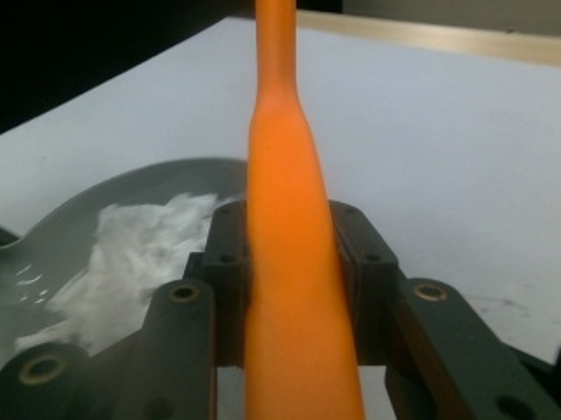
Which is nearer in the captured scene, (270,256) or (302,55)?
(270,256)

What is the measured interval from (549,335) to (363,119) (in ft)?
0.602

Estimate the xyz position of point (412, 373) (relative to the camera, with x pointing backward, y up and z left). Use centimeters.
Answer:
(-6.7, -2.8, -2.3)

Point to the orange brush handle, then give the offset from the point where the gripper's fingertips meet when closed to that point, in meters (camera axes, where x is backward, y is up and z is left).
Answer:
(293, 263), offset (0.026, -0.006, -0.003)

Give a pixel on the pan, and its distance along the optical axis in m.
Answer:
(56, 254), 0.198 m

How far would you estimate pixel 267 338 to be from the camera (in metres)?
0.075

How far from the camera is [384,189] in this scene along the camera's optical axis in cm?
23.5

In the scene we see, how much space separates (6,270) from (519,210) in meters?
0.271

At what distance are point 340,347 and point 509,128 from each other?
0.245 meters

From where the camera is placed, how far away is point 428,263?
0.194 m

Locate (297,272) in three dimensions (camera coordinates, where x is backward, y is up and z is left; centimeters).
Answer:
(-8.5, -1.4, -0.3)

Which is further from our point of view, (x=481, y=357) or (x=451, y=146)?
(x=451, y=146)

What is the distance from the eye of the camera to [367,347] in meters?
0.081

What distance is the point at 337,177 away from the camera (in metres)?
0.249

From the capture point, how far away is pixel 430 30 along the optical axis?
1.433 feet

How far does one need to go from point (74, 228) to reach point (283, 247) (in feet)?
0.535

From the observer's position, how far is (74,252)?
0.658 ft

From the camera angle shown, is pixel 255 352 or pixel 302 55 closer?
pixel 255 352

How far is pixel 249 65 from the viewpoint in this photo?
398mm
